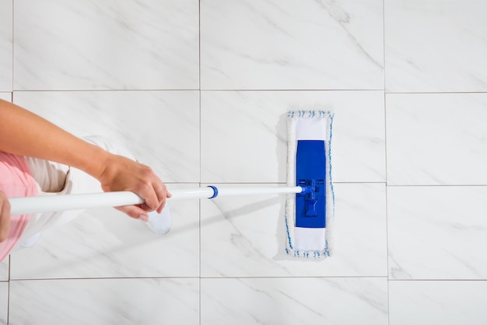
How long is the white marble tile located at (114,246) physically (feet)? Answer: 2.0
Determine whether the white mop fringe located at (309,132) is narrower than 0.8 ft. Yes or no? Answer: Yes.
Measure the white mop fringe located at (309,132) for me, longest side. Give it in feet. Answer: 1.5
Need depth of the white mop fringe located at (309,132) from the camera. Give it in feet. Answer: 5.9
